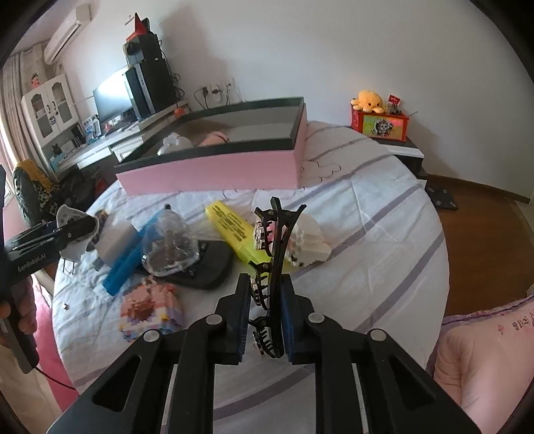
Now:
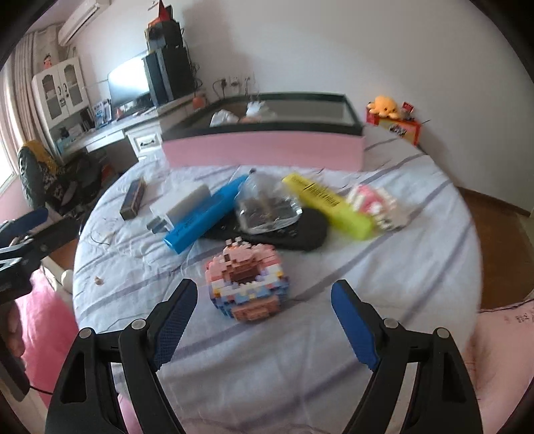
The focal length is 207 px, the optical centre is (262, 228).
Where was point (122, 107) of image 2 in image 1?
[110, 122]
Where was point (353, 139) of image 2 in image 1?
[285, 154]
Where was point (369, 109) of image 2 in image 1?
[353, 106]
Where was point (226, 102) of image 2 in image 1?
[189, 119]
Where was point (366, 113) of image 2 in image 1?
[351, 110]
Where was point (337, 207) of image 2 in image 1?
[243, 242]
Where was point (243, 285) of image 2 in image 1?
[138, 323]
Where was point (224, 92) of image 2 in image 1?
[206, 101]
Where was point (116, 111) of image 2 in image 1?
[104, 125]
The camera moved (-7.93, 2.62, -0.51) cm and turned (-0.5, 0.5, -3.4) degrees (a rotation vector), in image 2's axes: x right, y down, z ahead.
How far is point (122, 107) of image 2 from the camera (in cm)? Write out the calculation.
In image 1: (110, 122)
Lens distortion: too large to triangulate
Estimated depth: about 129.3 cm
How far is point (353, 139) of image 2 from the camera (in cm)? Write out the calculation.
In image 1: (285, 154)
Lens distortion: too large to triangulate
Estimated depth: about 19.8 cm
